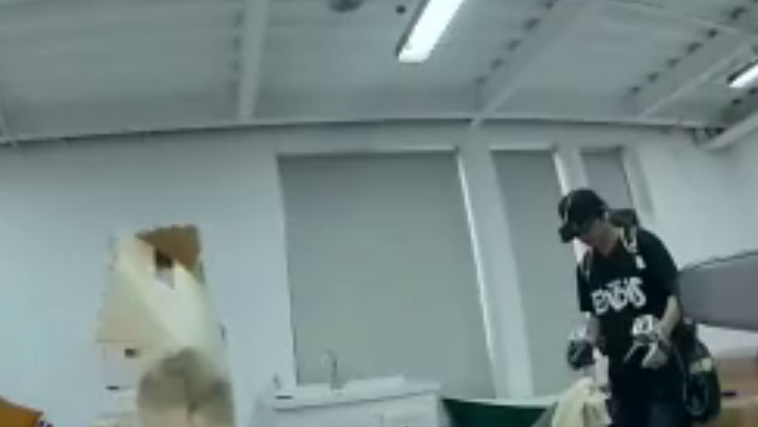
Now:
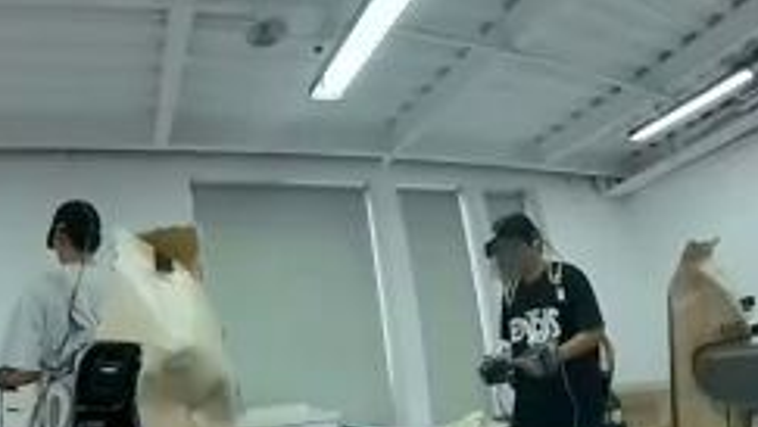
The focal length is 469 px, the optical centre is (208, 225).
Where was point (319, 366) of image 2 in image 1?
[416, 337]
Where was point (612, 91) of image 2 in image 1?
[709, 35]
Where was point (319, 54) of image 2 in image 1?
[403, 15]
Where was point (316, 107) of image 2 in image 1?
[403, 70]
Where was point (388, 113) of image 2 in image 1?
[477, 72]
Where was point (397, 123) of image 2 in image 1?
[487, 81]
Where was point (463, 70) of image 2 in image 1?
[552, 21]
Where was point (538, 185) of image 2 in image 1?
[636, 139]
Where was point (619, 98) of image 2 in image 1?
[716, 42]
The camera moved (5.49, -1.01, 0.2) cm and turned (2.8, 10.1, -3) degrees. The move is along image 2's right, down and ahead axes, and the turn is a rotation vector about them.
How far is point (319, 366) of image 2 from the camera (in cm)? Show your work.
Match in image 1: (416, 337)
Lens distortion: too large to triangulate
Depth by eye ≈ 328.2 cm
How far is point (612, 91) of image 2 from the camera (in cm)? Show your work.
Match in image 1: (709, 35)
Lens distortion: too large to triangulate
Depth by eye ≈ 297.8 cm
